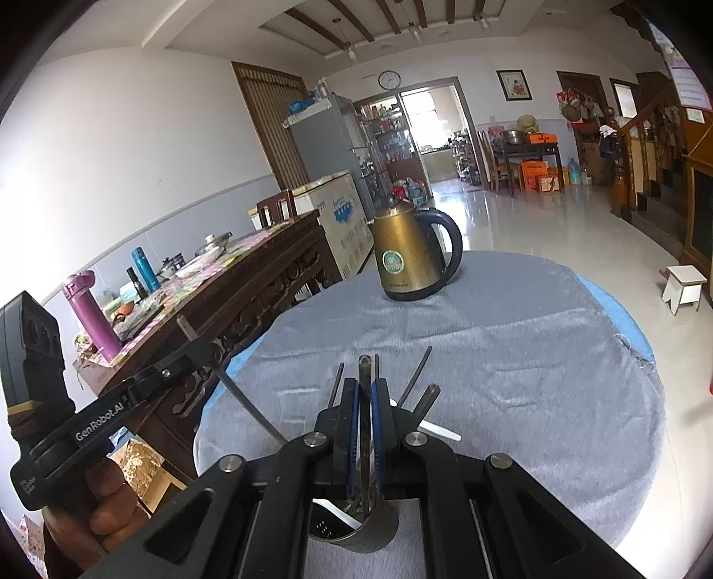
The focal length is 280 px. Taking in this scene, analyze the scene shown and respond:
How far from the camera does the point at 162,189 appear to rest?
126.6cm

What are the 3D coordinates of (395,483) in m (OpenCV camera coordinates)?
(0.010, 0.048, 0.067)

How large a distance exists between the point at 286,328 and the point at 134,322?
43.2 centimetres

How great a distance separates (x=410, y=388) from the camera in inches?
15.78

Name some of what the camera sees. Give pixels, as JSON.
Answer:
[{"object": "white stool", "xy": [683, 284]}]

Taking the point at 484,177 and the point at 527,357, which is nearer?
the point at 527,357

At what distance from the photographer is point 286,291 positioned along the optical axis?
2.840 ft

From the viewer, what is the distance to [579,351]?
0.326 meters

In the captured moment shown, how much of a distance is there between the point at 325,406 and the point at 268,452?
0.400 ft

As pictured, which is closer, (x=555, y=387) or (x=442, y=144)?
(x=555, y=387)

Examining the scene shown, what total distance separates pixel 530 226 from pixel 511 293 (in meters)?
2.289

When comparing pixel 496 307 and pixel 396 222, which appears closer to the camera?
pixel 496 307

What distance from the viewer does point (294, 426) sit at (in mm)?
409

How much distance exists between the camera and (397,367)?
1.490 ft

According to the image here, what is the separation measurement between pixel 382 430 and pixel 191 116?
241.5 centimetres

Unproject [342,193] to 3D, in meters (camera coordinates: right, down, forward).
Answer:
(-0.171, -1.063, 2.259)

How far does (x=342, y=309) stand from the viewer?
2.236ft

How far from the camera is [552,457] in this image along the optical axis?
228 millimetres
